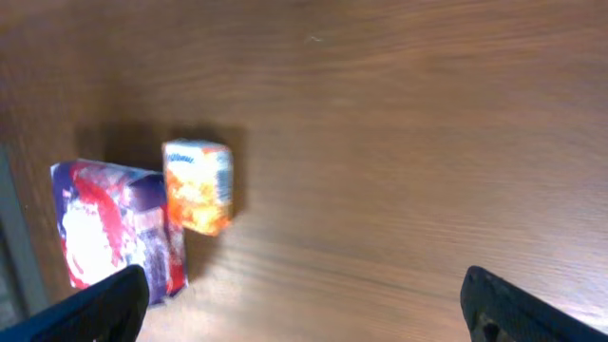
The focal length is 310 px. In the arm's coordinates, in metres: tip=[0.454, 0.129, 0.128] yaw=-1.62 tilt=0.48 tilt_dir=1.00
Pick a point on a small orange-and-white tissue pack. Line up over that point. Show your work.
Small orange-and-white tissue pack: at (197, 160)
Spot straight below the gripper: (382, 186)
Gap right in the picture ≈ -0.142 m
Gap up in the picture ≈ 0.012 m
Picture right, in the arm's axes = (cos(yaw), sin(yaw)) = (cos(-1.62), sin(-1.62)) = (-0.049, -0.999)
Picture up, in the arm's axes = (-sin(yaw), cos(yaw)) = (0.999, -0.049)
Move = gap right × picture right + gap up × picture up = -0.142 × (-0.049, -0.999) + 0.012 × (0.999, -0.049) = (0.019, 0.141) m
Goal = tip + move = (0.454, 0.129) + (0.019, 0.141) = (0.473, 0.270) m
Distance to move = √(0.019² + 0.141²) = 0.142 m
Already lined up (within 0.02 m)? 0.142 ≥ 0.02, so no
